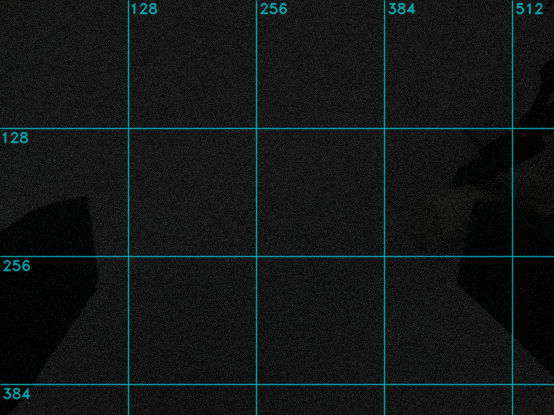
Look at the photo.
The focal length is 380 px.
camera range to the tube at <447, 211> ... 18cm.
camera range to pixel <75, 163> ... 19cm.
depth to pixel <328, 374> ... 15cm.
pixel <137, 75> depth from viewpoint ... 25cm.
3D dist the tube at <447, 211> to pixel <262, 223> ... 9cm.
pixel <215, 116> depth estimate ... 24cm.
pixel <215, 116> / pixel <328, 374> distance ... 16cm.
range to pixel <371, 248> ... 19cm.
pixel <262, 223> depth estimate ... 19cm.
